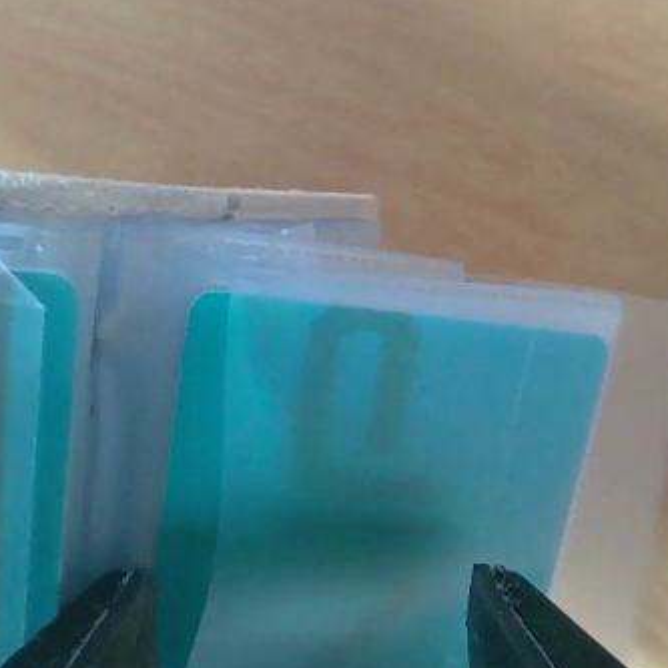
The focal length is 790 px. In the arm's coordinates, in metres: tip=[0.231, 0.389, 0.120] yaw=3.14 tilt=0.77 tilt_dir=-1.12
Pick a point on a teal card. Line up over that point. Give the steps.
Teal card: pixel (364, 452)
Going straight down, the gripper lands at: (317, 613)
Gap right in the image ≈ 0.007 m
Gap up in the image ≈ 0.020 m
Image right, in the arm's axes = (cos(yaw), sin(yaw)) = (cos(3.14), sin(3.14)) = (-1.000, 0.002)
Image up, in the arm's axes = (-sin(yaw), cos(yaw)) = (-0.002, -1.000)
Move = gap right × image right + gap up × image up = 0.007 × (-1.000, 0.002) + 0.020 × (-0.002, -1.000) = (-0.007, -0.020) m
New position = tip + move = (0.231, 0.389) + (-0.007, -0.020) = (0.224, 0.369) m
Length of the move = √((-0.007)² + (-0.020)²) = 0.021 m
Already lined up (within 0.02 m)? 0.021 ≥ 0.02, so no
